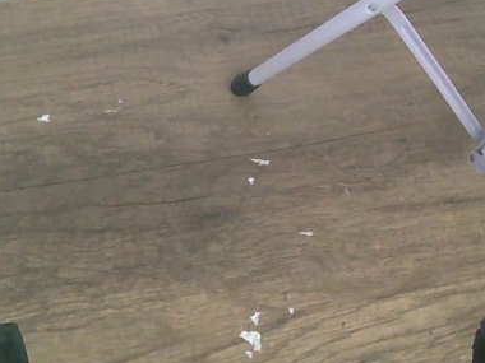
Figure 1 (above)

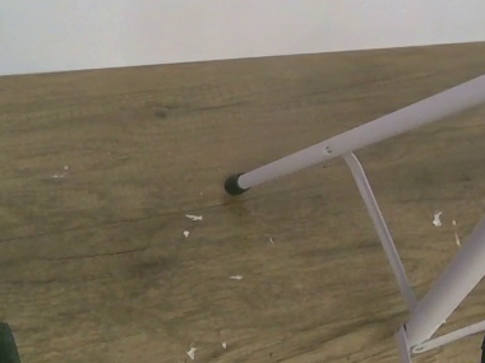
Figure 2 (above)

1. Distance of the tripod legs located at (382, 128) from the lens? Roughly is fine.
about 13 inches
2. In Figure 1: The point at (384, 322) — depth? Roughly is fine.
about 13 inches
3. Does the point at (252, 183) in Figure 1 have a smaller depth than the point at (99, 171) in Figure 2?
yes
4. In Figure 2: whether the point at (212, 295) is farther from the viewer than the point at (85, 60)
no
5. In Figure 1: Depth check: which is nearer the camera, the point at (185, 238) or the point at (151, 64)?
the point at (185, 238)
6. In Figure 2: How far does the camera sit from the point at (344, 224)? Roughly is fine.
about 18 inches
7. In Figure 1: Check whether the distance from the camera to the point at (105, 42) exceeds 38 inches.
no
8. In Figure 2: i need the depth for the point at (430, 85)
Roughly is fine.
about 25 inches
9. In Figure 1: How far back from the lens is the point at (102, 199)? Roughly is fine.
about 15 inches
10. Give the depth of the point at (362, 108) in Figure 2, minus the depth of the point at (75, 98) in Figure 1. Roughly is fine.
6 inches
